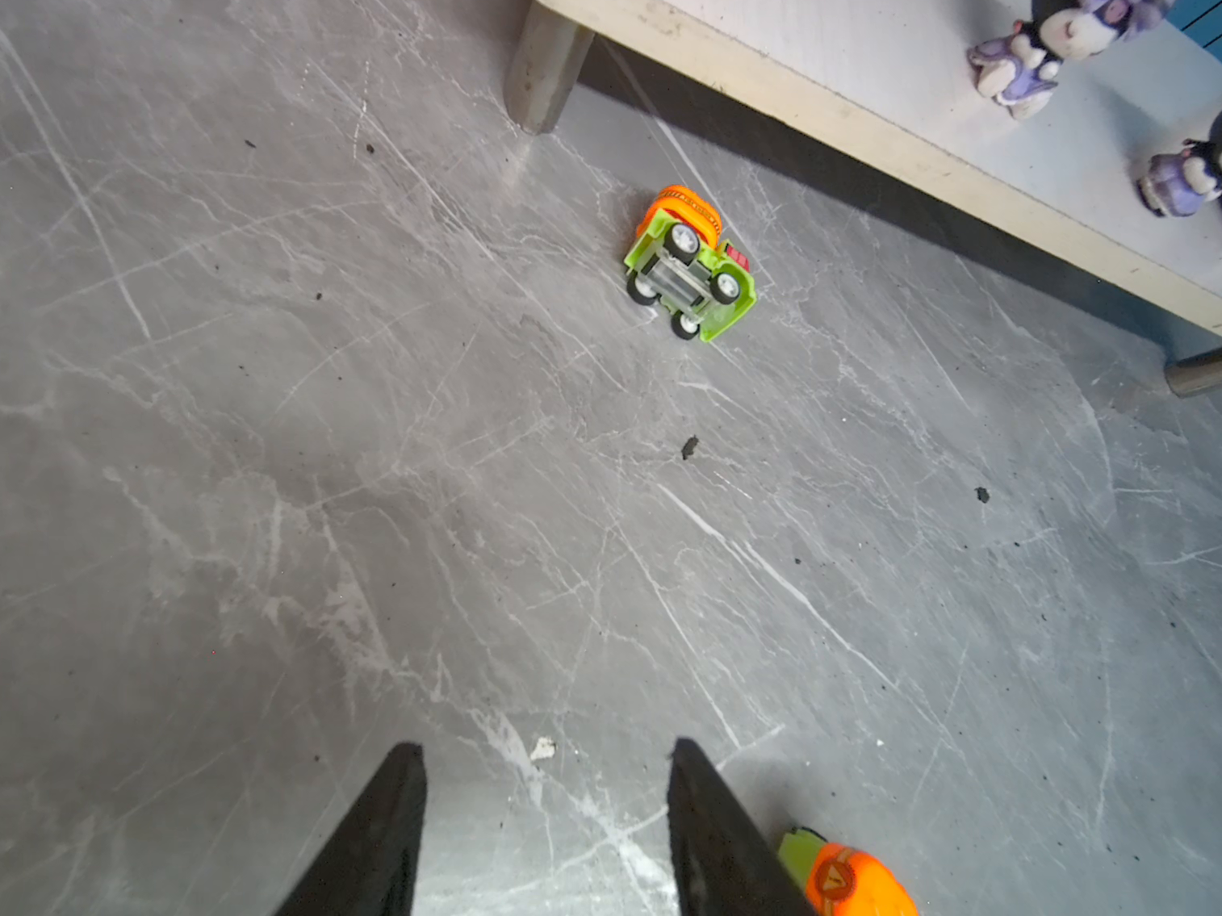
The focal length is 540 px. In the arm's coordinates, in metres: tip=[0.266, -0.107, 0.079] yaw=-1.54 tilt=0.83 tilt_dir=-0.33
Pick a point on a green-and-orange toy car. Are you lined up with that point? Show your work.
Green-and-orange toy car: at (688, 265)
Where the gripper would land if it went straight down: (453, 723)
Gap right in the picture ≈ 0.072 m
Gap up in the picture ≈ 0.143 m
Picture right, in the arm's axes = (cos(yaw), sin(yaw)) = (cos(-1.54), sin(-1.54)) = (0.031, -1.000)
Picture up, in the arm's axes = (-sin(yaw), cos(yaw)) = (1.000, 0.031)
Move = gap right · picture right + gap up · picture up = 0.072 · (0.031, -1.000) + 0.143 · (1.000, 0.031) = (0.145, -0.068) m
Goal = tip + move = (0.266, -0.107) + (0.145, -0.068) = (0.411, -0.175) m
Distance to move = √(0.145² + (-0.068)²) = 0.160 m
Lined up (within 0.02 m)? 0.160 ≥ 0.02, so no
